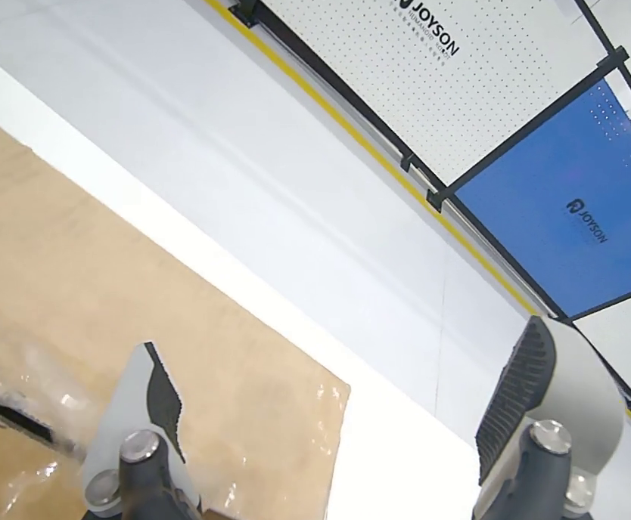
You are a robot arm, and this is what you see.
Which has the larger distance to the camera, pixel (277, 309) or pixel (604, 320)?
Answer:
Pixel (604, 320)
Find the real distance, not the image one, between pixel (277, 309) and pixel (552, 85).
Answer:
200 centimetres
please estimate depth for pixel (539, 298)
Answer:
249 centimetres
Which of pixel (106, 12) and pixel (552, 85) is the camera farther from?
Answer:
Pixel (552, 85)
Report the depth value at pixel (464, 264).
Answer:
208 centimetres
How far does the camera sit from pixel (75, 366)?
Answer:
17 centimetres
